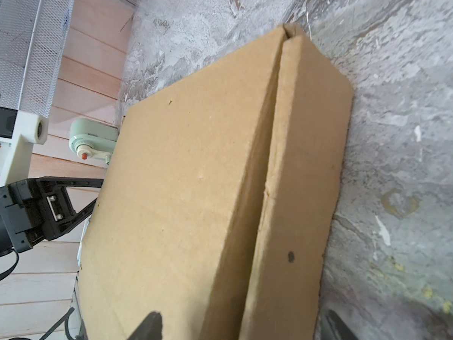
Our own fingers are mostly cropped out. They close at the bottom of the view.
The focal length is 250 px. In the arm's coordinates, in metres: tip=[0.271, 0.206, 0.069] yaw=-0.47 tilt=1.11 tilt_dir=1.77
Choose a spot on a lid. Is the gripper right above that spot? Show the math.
Lid: at (188, 193)
Spot straight below the gripper: (259, 321)
Gap right in the image: about -0.039 m
Gap up in the image: about 0.055 m
Image right, in the arm's axes = (cos(yaw), sin(yaw)) = (cos(-0.47), sin(-0.47)) = (0.892, -0.453)
Image up, in the arm's axes = (-sin(yaw), cos(yaw)) = (0.453, 0.892)
Move = gap right * image right + gap up * image up = -0.039 * (0.892, -0.453) + 0.055 * (0.453, 0.892) = (-0.010, 0.067) m
Target = tip + move = (0.271, 0.206) + (-0.010, 0.067) = (0.261, 0.273) m
Length of the move = sqrt((-0.010)^2 + 0.067^2) = 0.068 m
Lined up (within 0.02 m)? 0.068 >= 0.02, so no
